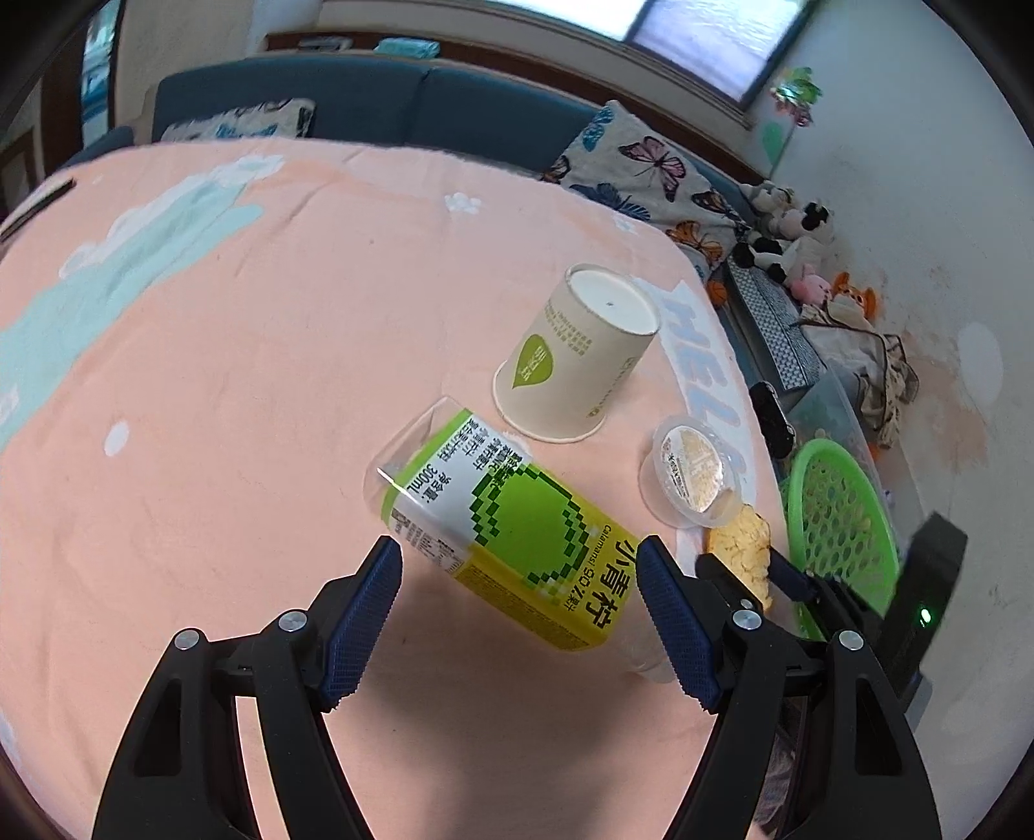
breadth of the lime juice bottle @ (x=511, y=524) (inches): 2
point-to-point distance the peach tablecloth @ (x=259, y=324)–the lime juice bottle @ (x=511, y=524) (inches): 8
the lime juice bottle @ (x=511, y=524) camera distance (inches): 6
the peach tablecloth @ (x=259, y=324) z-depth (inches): 8
